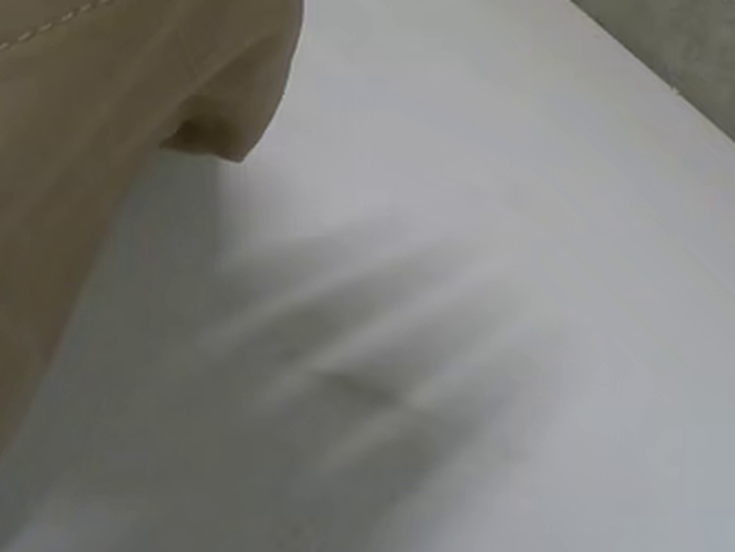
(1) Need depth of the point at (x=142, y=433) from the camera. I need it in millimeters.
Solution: 218 millimeters
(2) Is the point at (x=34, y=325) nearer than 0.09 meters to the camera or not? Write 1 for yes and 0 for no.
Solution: 0
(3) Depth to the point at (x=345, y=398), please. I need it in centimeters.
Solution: 26.0 centimeters
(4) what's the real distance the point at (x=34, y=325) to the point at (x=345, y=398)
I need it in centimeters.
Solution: 9.0 centimeters
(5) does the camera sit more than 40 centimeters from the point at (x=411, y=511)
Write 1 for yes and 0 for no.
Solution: 0
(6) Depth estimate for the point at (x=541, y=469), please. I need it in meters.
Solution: 0.283 meters
